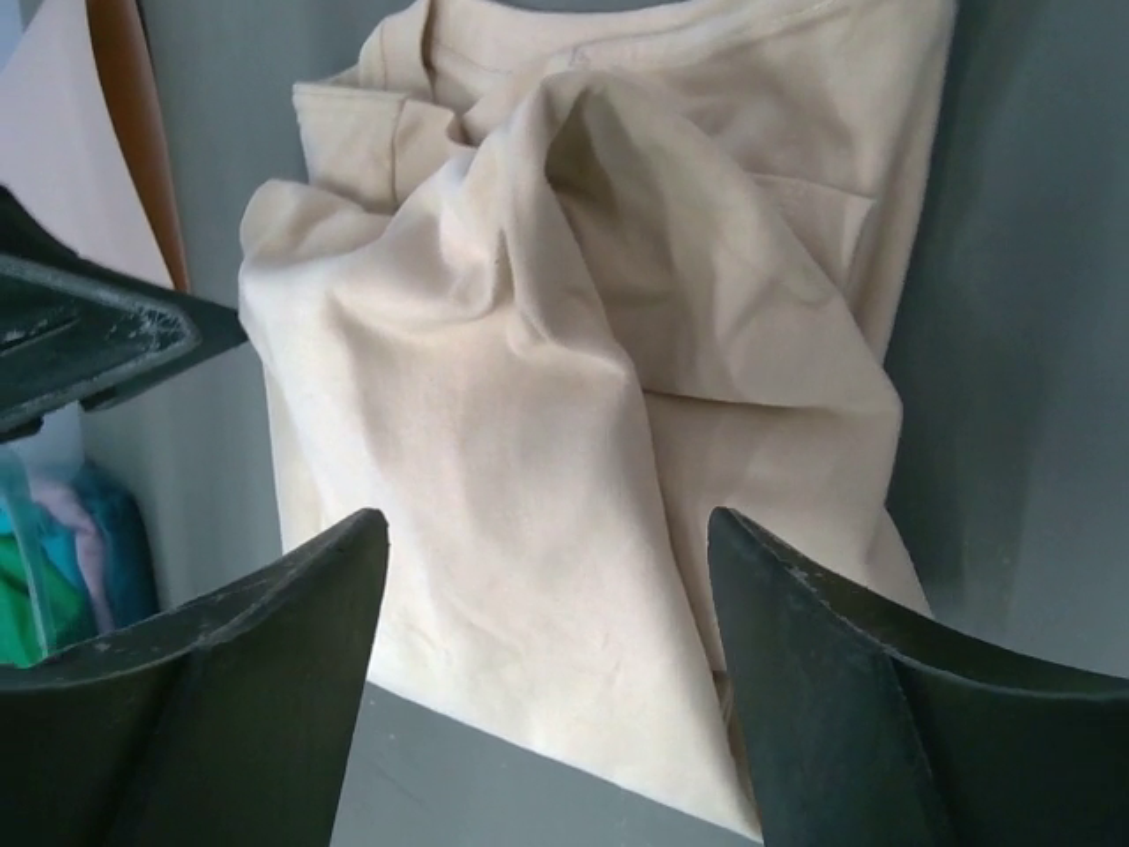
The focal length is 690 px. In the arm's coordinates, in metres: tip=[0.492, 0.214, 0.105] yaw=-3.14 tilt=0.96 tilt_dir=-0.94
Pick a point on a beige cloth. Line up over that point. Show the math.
Beige cloth: at (567, 290)
Where the gripper would land: (634, 495)
Error right in the image ≈ -0.008 m
Error up in the image ≈ 0.050 m
Image right, in the arm's axes = (cos(yaw), sin(yaw)) = (cos(-3.14), sin(-3.14)) = (-1.000, -0.002)
Image up, in the arm's axes = (-sin(yaw), cos(yaw)) = (0.002, -1.000)
Move = error right × image right + error up × image up = -0.008 × (-1.000, -0.002) + 0.050 × (0.002, -1.000) = (0.008, -0.050) m
New position = tip + move = (0.492, 0.214) + (0.008, -0.050) = (0.500, 0.164) m
Distance to move = √(0.008² + (-0.050)²) = 0.051 m
Lined up before moving (within 0.02 m)? 0.051 ≥ 0.02, so no
